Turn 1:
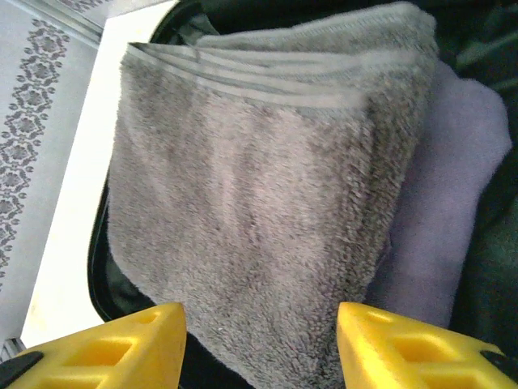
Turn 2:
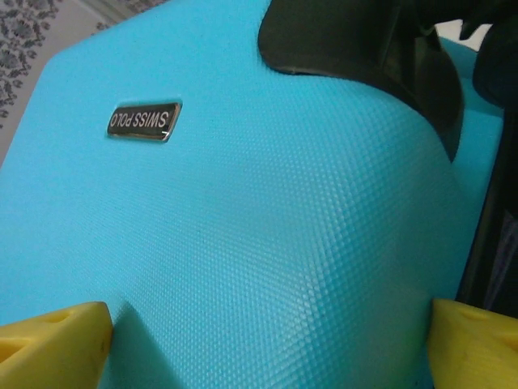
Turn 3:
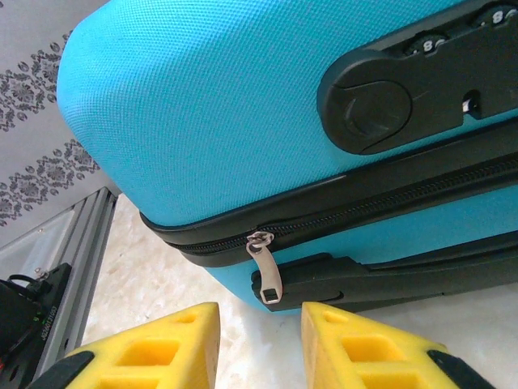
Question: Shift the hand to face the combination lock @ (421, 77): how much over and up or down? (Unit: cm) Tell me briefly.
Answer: Approximately 4.4cm to the right and 6.4cm up.

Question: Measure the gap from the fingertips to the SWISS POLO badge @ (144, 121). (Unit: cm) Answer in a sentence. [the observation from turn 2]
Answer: I'd put it at 8.6cm.

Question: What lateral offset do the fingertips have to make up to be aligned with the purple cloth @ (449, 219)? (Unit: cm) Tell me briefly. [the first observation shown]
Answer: Estimate: 9.6cm to the right.

